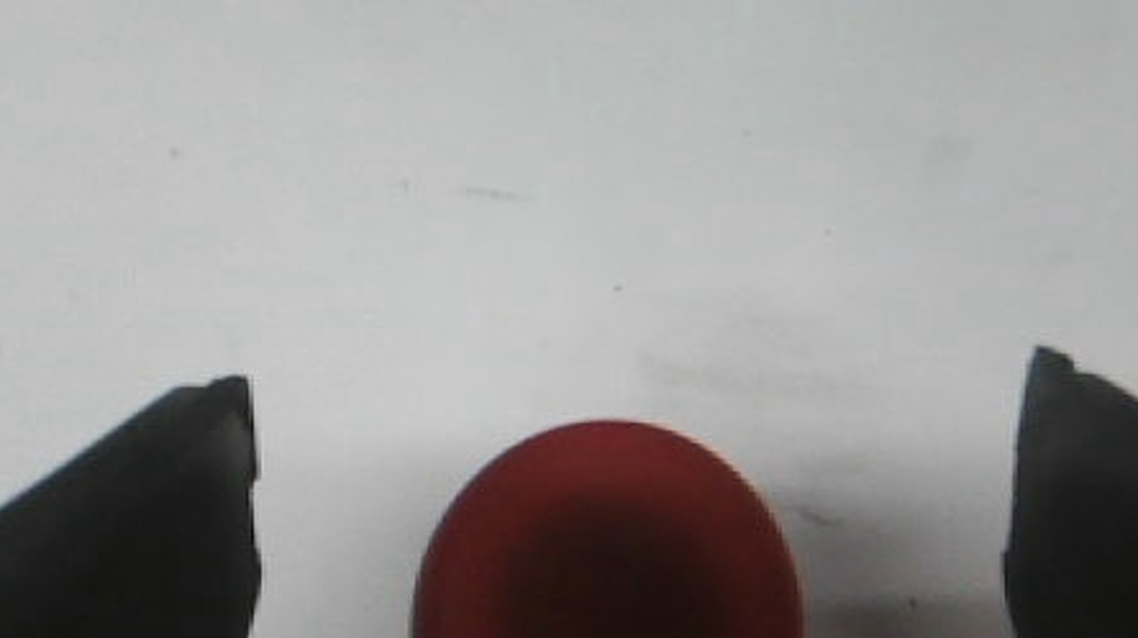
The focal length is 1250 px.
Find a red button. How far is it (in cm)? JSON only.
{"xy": [606, 595], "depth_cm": 12.5}
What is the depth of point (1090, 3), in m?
0.240
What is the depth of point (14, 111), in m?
0.225
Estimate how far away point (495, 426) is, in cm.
20.7
